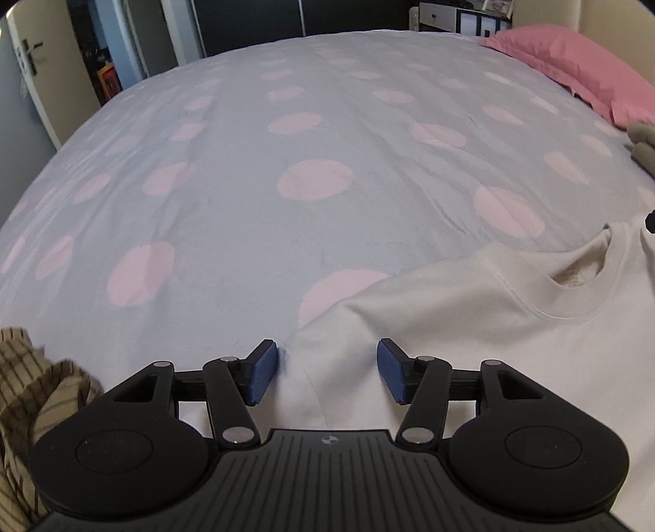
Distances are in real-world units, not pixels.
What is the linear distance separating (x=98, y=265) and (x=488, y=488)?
1.082ft

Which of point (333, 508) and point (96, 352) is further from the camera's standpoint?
point (96, 352)

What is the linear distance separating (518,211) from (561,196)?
8.2 cm

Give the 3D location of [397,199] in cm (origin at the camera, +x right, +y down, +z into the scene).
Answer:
(5.7, -6.6, 25.5)

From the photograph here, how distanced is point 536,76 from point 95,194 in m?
1.074

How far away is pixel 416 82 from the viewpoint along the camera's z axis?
0.473m

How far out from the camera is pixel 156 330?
193 millimetres

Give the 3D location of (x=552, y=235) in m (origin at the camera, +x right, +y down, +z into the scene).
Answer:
(0.196, -0.036, 0.220)

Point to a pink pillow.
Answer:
(573, 66)

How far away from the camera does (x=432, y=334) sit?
6.43 inches

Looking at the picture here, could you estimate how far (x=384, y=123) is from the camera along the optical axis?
14.01 inches

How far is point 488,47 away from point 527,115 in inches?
30.82

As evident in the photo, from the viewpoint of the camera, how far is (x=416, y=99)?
0.414 m

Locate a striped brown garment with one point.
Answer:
(33, 393)

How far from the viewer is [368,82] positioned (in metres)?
0.475

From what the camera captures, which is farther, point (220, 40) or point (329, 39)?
point (220, 40)

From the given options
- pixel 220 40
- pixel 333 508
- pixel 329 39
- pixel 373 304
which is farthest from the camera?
pixel 220 40

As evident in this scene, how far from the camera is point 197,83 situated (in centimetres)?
62.2

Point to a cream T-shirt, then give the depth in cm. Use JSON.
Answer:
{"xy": [471, 311], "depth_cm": 16.3}

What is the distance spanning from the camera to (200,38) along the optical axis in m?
1.445
